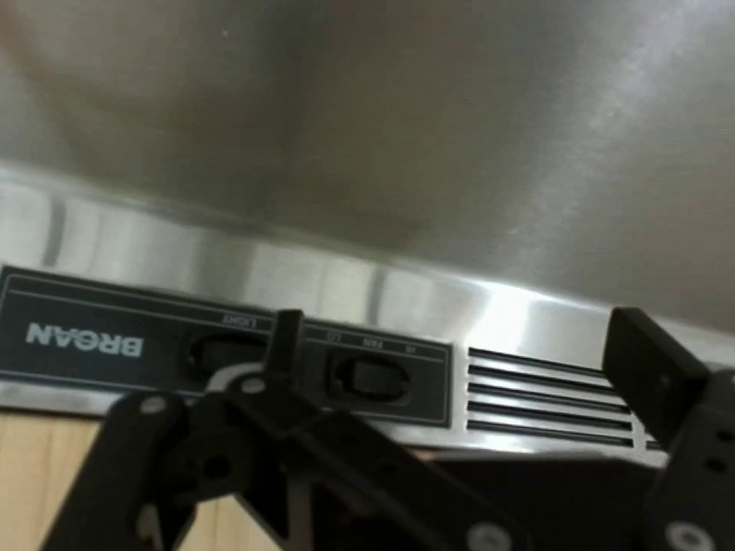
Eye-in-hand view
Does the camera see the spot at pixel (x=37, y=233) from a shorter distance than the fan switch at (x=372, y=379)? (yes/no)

Yes.

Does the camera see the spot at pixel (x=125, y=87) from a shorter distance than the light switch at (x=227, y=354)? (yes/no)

Yes.

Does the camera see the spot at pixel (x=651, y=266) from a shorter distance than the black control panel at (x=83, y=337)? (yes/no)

No.

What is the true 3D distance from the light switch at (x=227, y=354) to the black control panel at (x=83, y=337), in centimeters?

4.1 centimeters.

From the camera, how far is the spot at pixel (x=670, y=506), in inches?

3.0 inches.

